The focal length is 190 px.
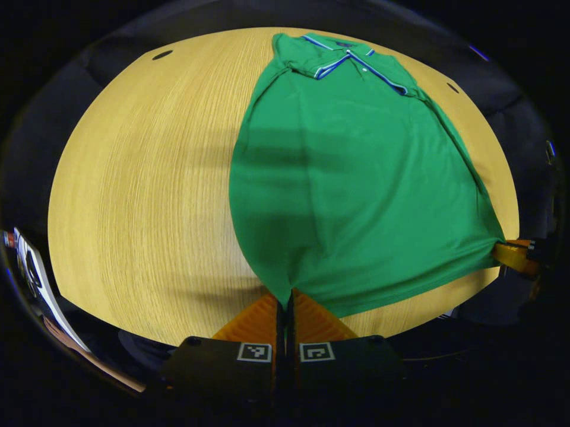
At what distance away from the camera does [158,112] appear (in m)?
0.211

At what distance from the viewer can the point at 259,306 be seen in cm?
12.4

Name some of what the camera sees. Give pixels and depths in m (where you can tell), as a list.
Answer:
- wooden table (146, 177): 0.194 m
- green polo shirt (348, 177)

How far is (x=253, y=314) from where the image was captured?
0.368 feet

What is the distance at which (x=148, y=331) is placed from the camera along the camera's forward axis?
0.551 feet

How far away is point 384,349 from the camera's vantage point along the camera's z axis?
5.8 centimetres

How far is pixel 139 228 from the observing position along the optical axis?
0.610 feet
